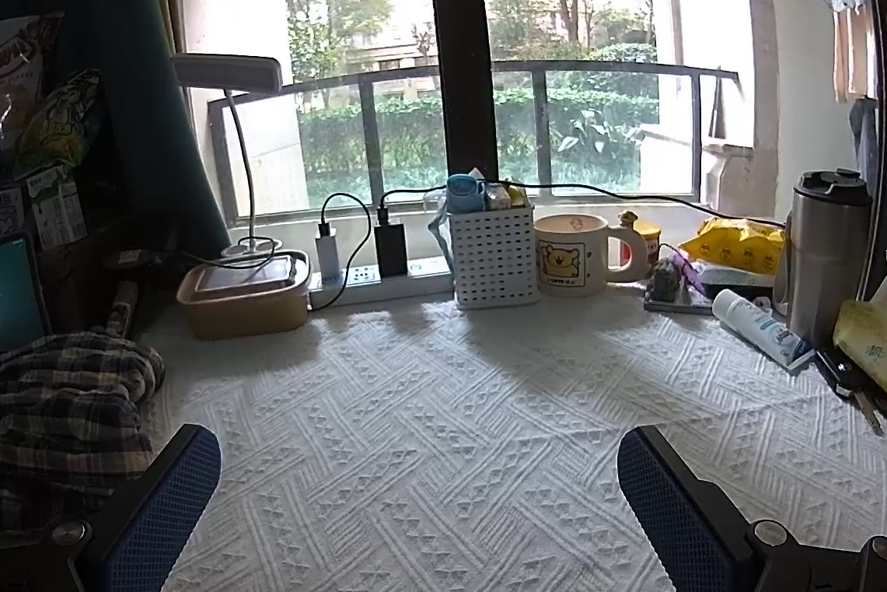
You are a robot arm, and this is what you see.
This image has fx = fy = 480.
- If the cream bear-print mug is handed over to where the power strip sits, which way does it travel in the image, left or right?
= left
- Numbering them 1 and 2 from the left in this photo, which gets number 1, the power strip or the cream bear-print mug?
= the power strip
